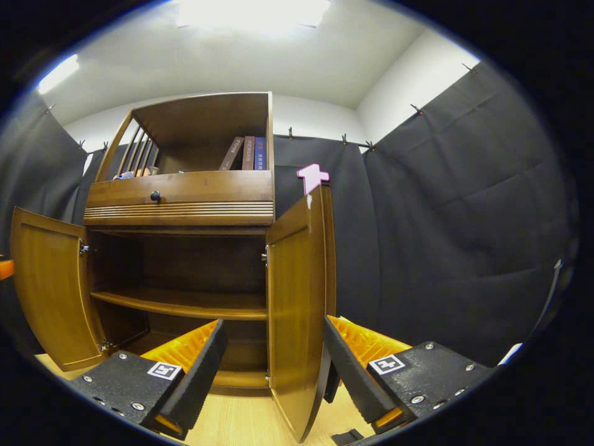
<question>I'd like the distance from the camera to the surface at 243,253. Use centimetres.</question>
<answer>~75.4 centimetres</answer>
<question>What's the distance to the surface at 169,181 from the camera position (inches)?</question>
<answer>~15.8 inches</answer>
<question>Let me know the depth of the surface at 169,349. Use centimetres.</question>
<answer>~7.1 centimetres</answer>
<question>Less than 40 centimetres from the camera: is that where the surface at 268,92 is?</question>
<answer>no</answer>
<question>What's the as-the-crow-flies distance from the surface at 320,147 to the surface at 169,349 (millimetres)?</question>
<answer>~1333 millimetres</answer>
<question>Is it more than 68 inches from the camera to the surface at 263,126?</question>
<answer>no</answer>
